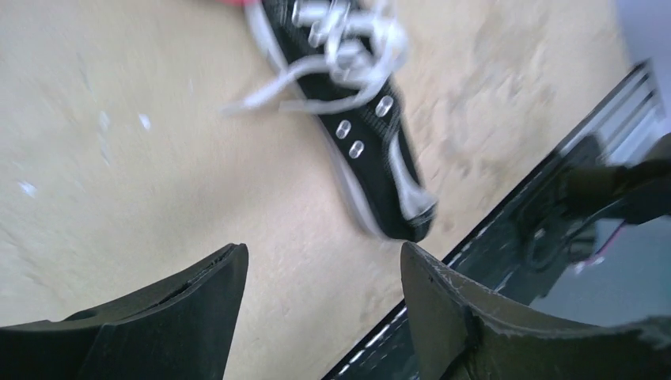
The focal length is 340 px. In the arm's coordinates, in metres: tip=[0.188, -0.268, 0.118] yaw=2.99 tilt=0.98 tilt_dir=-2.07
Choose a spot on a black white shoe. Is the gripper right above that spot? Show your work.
Black white shoe: at (334, 43)
Going straight down, the gripper lands at: (258, 235)
Gap right in the image ≈ 0.039 m
Gap up in the image ≈ 0.135 m
Image right, in the arm's axes = (cos(yaw), sin(yaw)) = (cos(2.99), sin(2.99)) = (-0.989, 0.151)
Image up, in the arm's axes = (-sin(yaw), cos(yaw)) = (-0.151, -0.989)
Move = gap right × image right + gap up × image up = 0.039 × (-0.989, 0.151) + 0.135 × (-0.151, -0.989) = (-0.059, -0.128) m
New position = tip + move = (0.188, -0.268) + (-0.059, -0.128) = (0.129, -0.396) m
Distance to move = √((-0.059)² + (-0.128)²) = 0.141 m
Lined up (within 0.02 m)? 0.141 ≥ 0.02, so no
